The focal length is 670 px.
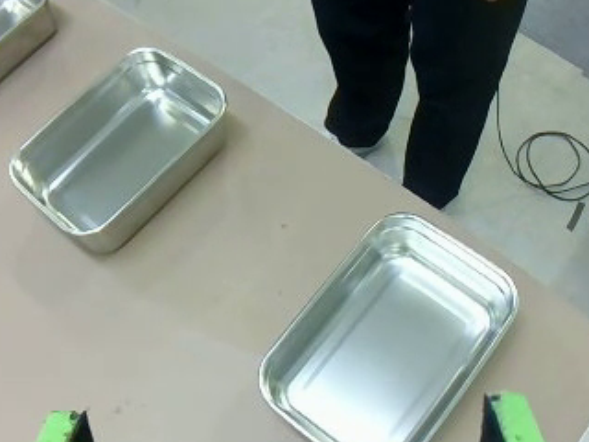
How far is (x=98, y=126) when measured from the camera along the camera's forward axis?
62.0cm

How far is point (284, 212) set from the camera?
1.900 ft

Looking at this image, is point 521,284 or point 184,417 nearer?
point 184,417

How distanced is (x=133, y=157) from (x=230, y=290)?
0.561 ft

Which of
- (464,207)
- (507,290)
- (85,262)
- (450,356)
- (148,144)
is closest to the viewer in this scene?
(507,290)

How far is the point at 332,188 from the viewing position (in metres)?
0.59

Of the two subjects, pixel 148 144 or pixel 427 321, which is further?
pixel 148 144

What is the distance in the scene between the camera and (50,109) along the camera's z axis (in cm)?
65.7

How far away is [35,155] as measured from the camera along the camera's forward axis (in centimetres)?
58.0

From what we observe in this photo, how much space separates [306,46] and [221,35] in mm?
252

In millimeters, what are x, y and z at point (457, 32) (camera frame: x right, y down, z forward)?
(260, -304, 1018)

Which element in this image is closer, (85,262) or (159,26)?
(85,262)

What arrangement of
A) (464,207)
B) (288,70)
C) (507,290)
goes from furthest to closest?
1. (288,70)
2. (464,207)
3. (507,290)

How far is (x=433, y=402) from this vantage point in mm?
497

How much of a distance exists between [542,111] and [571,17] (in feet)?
1.36

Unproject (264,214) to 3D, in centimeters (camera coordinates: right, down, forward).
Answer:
(-2.6, -0.6, 58.1)

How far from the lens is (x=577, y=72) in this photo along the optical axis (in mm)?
1780

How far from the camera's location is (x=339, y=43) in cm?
127.4

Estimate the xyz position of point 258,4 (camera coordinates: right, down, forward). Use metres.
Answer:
(-0.105, -0.658, 1.953)

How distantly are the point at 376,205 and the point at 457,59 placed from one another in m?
0.60

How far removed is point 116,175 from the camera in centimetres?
61.1

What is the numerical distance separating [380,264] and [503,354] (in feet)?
0.41

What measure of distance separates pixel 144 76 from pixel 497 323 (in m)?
0.39
